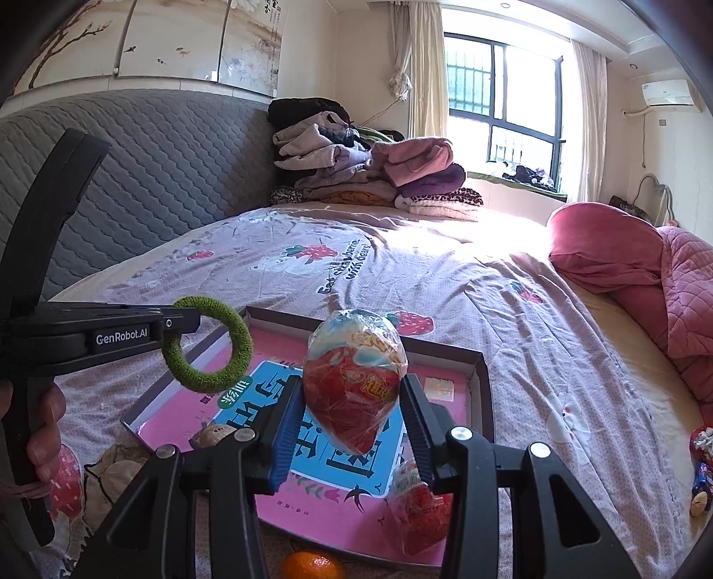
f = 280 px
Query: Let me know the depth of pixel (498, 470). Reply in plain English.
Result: Its depth is about 0.063 meters.
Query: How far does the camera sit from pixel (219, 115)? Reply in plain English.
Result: Close to 0.815 meters.
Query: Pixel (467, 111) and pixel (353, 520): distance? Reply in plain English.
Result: ~3.604 meters
